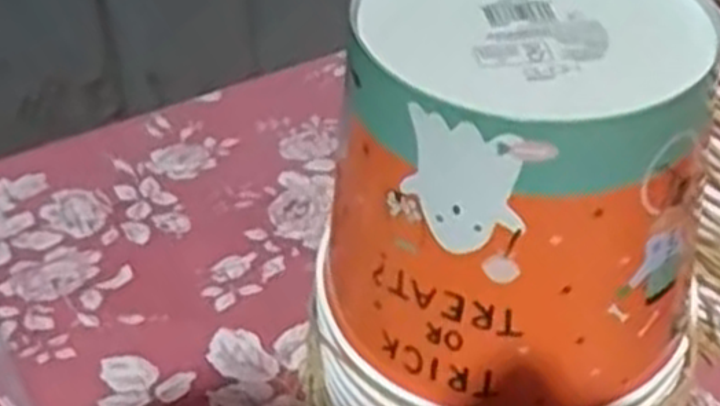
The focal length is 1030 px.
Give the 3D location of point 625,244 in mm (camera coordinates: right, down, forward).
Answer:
(92, 14, 352)

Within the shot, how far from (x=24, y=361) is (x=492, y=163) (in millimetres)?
293

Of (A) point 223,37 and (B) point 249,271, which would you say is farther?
(A) point 223,37

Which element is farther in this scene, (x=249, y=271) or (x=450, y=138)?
(x=249, y=271)

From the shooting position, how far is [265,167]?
1.996 feet

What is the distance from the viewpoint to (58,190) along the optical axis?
601mm

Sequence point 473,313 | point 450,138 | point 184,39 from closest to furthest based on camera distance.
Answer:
point 450,138 < point 473,313 < point 184,39

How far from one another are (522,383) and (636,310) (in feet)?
0.165

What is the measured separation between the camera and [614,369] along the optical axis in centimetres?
38.8

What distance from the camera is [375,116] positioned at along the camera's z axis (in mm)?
352

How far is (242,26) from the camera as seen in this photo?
1.375 m

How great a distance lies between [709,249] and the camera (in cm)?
46.3

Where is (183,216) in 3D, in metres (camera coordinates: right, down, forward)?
(-0.099, 0.008, 0.587)

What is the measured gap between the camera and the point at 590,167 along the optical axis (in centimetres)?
33.0

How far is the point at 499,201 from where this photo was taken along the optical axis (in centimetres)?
33.6

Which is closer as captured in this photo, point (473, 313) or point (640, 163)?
point (640, 163)

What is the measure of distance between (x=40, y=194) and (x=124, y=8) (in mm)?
697

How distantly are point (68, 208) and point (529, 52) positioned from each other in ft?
1.064

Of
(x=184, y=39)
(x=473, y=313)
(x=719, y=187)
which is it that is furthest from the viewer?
(x=184, y=39)

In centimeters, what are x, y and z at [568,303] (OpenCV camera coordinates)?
(7.3, 3.5, 36.0)

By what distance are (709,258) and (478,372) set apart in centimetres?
14.7

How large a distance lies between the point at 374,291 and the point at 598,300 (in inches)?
3.34

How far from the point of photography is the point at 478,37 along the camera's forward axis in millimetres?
367
